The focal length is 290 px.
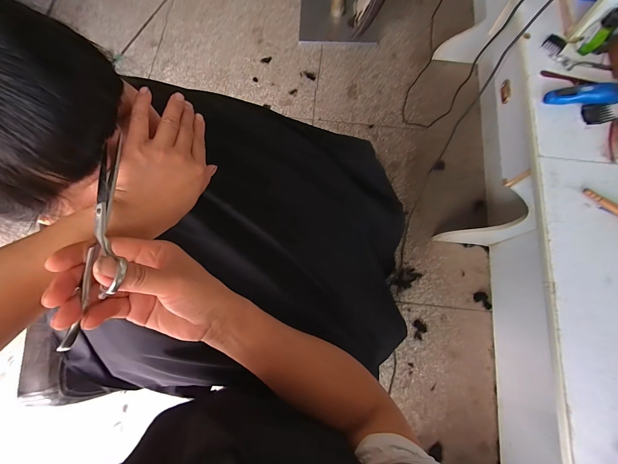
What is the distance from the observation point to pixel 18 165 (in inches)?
8.30

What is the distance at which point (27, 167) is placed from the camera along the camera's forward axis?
8.38 inches

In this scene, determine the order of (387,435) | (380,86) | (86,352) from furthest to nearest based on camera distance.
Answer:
1. (380,86)
2. (86,352)
3. (387,435)

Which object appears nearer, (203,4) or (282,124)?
(282,124)

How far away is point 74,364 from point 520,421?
1.214 metres

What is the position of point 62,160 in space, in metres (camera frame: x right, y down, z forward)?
(-0.190, -0.055, 0.225)

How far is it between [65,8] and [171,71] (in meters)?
0.791

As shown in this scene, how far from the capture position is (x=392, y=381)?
119.4cm

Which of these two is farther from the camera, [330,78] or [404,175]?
[330,78]

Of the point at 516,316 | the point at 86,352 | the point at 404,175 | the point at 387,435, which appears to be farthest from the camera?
the point at 404,175

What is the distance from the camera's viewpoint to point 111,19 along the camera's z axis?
170.7cm

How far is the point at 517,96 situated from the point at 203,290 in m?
0.900

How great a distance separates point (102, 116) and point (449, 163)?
1501 mm

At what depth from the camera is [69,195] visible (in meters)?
0.255

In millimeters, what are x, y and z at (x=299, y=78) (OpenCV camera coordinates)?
(-50, -854, 1590)

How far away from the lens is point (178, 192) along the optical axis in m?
0.283

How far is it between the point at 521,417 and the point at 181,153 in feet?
4.010

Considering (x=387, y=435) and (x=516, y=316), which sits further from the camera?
(x=516, y=316)

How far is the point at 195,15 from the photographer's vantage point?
5.647ft

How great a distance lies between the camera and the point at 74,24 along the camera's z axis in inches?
66.27

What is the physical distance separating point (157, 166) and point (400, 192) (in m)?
1.302

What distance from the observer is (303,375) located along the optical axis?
289 mm

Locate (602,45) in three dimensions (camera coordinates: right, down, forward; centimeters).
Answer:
(71.6, -45.5, 67.8)
